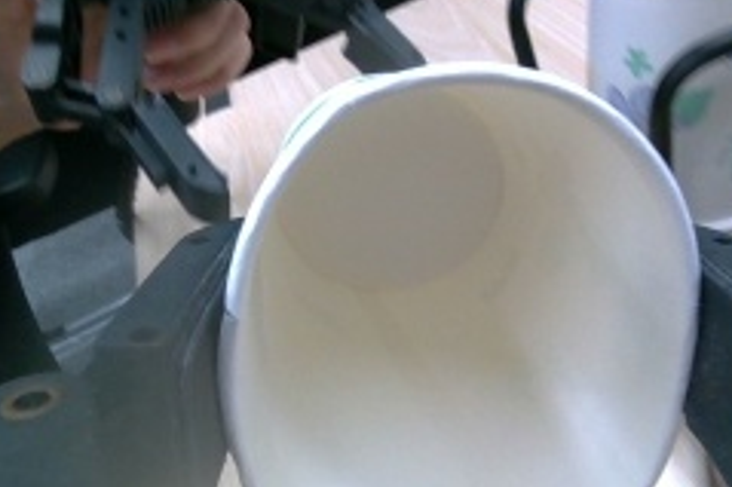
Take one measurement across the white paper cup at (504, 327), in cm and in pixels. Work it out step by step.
Actual size: about 5.8 cm
Edge pixels: (228, 321), (694, 332)
Apparent size = sqrt((694 - 228)^2 + (332 - 321)^2) = 466 px
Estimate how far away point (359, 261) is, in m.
0.147
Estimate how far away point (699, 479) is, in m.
0.208
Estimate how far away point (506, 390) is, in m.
0.113
